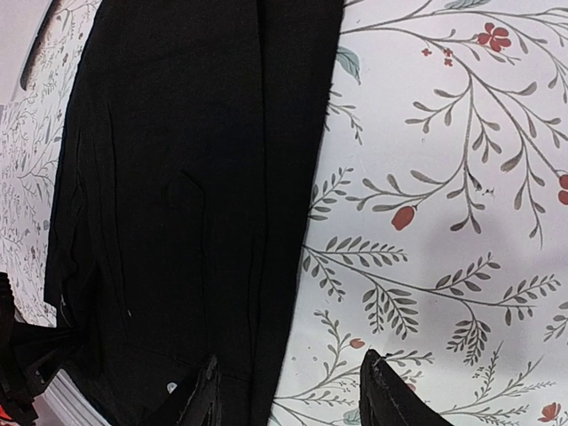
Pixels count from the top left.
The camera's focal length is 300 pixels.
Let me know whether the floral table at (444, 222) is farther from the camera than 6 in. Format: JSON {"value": false}
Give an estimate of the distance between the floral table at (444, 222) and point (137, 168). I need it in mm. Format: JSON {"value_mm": 177}
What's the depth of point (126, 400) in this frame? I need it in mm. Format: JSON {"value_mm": 200}
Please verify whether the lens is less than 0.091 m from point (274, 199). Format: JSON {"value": false}
